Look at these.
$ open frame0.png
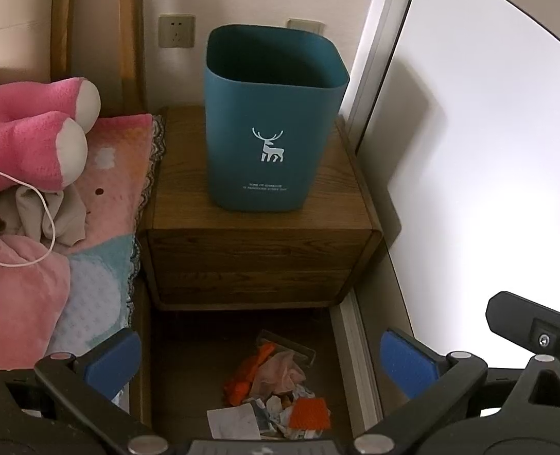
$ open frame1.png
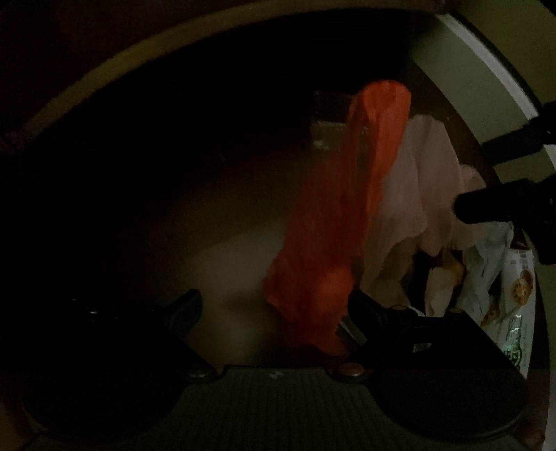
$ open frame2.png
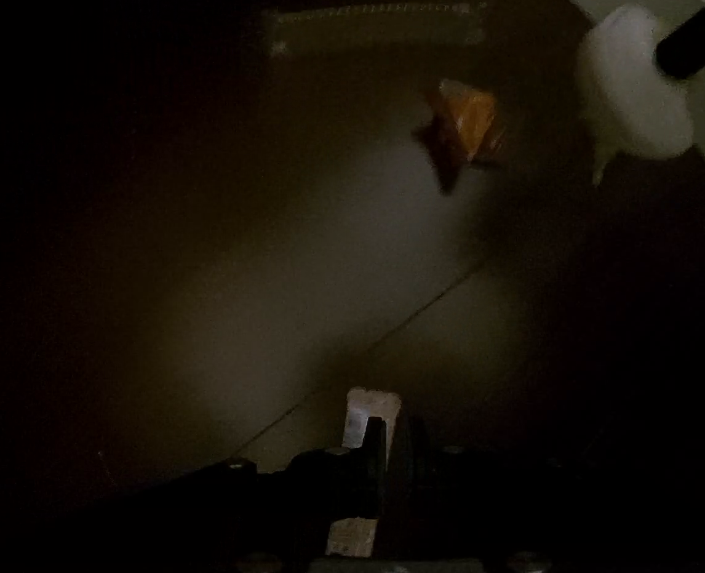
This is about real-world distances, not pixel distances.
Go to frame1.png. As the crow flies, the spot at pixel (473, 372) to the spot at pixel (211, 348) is 176 millimetres.
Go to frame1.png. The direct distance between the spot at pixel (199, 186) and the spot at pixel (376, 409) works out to 201 millimetres.
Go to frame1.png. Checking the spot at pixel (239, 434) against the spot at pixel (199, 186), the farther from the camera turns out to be the spot at pixel (199, 186).
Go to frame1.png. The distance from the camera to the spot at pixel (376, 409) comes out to 45 millimetres.
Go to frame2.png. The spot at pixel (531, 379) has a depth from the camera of 233 millimetres.
